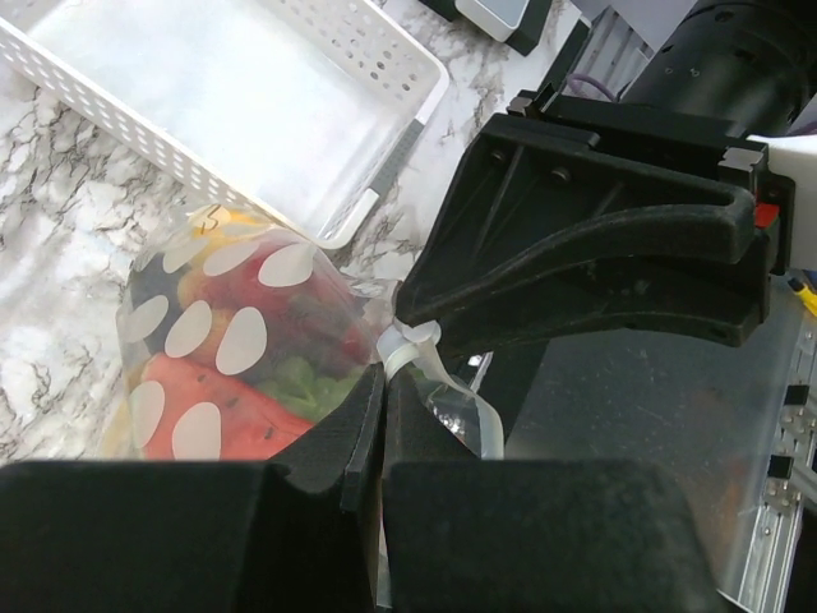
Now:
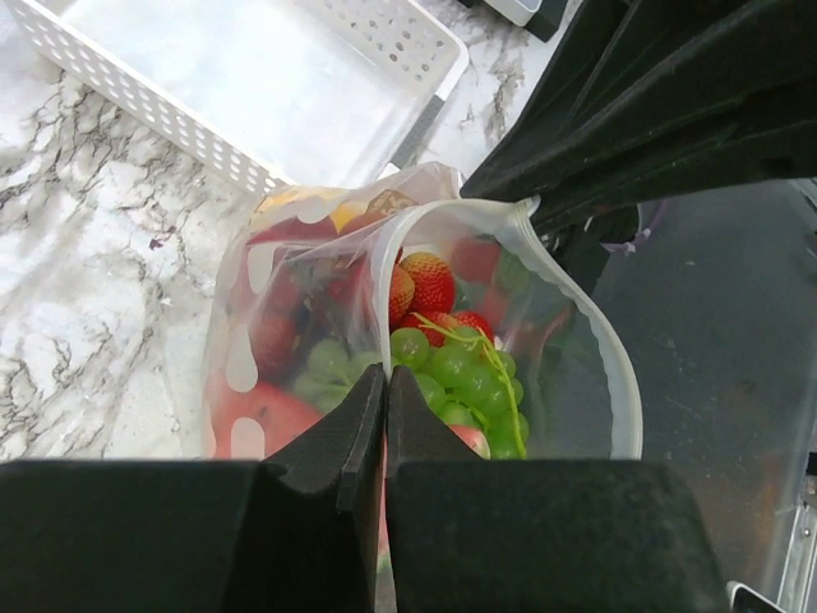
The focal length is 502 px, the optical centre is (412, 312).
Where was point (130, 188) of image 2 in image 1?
[109, 208]
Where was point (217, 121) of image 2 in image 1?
[195, 143]
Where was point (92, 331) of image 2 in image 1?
[72, 355]
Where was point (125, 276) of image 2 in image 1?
[105, 298]
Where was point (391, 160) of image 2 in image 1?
[370, 184]
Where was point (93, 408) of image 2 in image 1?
[74, 432]
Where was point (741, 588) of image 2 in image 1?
hidden
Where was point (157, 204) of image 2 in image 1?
[137, 225]
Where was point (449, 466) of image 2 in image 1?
on the gripper
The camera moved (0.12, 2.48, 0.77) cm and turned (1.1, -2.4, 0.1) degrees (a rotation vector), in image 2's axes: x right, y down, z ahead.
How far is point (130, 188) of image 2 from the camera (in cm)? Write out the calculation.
Match in image 1: (109, 208)
Lens distortion: small
Corrected for the turn = (109, 208) rotated by (-1.1, 2.4, -0.1) degrees = (138, 221)
Shift in y = 221 - 188 = 33 px
Pixels from centre = 221 - 312 = -91 px
Depth = (focal length * move down - pixels from centre * move ahead) / shift = (502 * 2.48 - (-91) * 0.77) / 33 = (1244.96 - (-70.07)) / 33 = 1315.03 / 33 = 39.8 cm
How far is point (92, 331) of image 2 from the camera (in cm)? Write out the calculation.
Match in image 1: (72, 355)
Lens distortion: small
Corrected for the turn = (72, 355) rotated by (-1.1, 2.4, -0.1) degrees = (101, 364)
Shift in y = 364 - 331 = 33 px
Pixels from centre = 364 - 312 = 52 px
Depth = (focal length * move down - pixels from centre * move ahead) / shift = (502 * 2.48 - 52 * 0.77) / 33 = (1244.96 - 40.04) / 33 = 1204.92 / 33 = 36.5 cm
